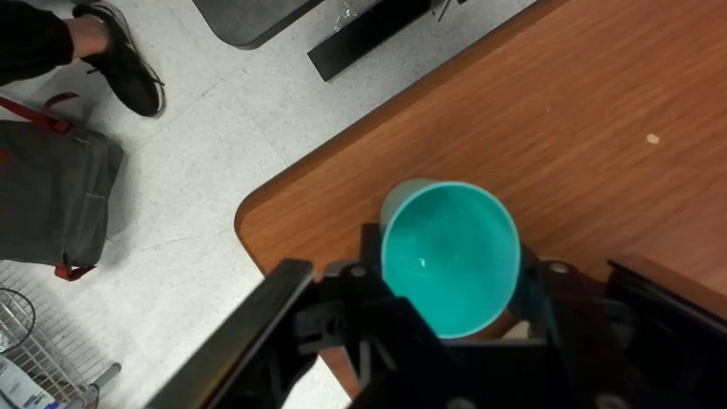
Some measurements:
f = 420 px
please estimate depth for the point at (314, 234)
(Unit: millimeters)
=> Its depth is about 202 millimeters.
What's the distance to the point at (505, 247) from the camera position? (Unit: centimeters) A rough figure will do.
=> Estimated at 15 centimeters.
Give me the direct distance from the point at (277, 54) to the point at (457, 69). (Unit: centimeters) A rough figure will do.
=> roughly 81 centimeters
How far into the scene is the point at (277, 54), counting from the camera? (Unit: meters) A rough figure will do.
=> I'd say 0.91 meters.
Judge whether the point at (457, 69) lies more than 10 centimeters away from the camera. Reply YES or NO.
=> YES
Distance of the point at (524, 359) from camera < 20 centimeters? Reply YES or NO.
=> YES
